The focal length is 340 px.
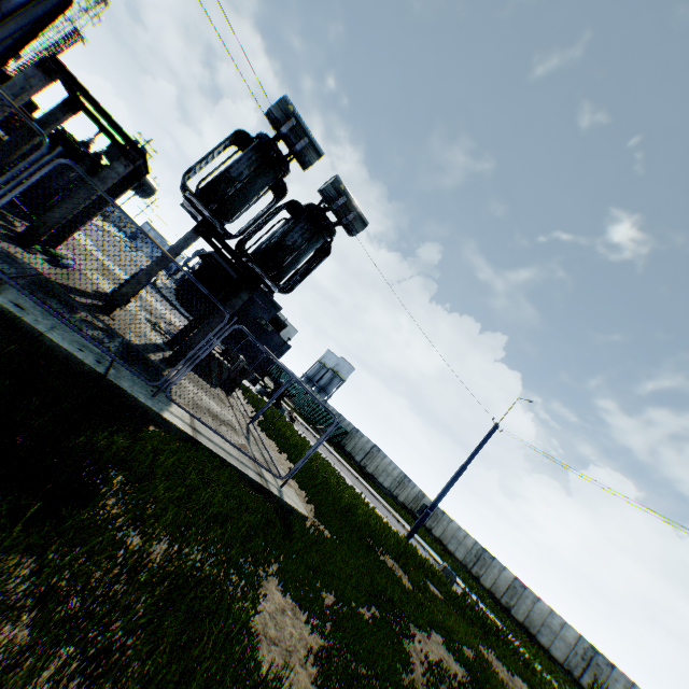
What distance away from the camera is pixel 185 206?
1123 cm

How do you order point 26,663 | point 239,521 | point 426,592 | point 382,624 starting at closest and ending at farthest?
point 26,663 → point 239,521 → point 382,624 → point 426,592

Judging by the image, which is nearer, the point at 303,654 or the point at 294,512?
the point at 303,654

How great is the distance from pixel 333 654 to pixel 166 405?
5059 mm

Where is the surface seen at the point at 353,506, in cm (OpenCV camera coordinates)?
(30, 527, 1120)

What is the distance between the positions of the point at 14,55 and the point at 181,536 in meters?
42.1

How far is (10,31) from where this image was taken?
2559cm

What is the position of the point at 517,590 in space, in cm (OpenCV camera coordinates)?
(1647, 2345, 3284)

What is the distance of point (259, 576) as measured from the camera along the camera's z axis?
465 centimetres

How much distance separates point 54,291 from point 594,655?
4156cm

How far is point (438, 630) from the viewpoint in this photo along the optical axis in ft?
25.2

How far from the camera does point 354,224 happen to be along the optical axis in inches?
432

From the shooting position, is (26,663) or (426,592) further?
(426,592)

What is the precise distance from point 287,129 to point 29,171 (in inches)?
244

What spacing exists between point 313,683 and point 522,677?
7495 millimetres

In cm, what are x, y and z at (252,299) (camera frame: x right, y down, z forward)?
(-984, -477, 3681)

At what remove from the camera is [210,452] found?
270 inches

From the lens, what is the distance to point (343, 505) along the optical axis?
1072 cm

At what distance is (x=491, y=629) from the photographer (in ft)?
32.1

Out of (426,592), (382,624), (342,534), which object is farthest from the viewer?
(426,592)

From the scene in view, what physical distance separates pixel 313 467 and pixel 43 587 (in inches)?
413

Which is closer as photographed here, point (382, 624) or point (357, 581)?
point (382, 624)

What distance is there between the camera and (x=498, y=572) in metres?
34.8
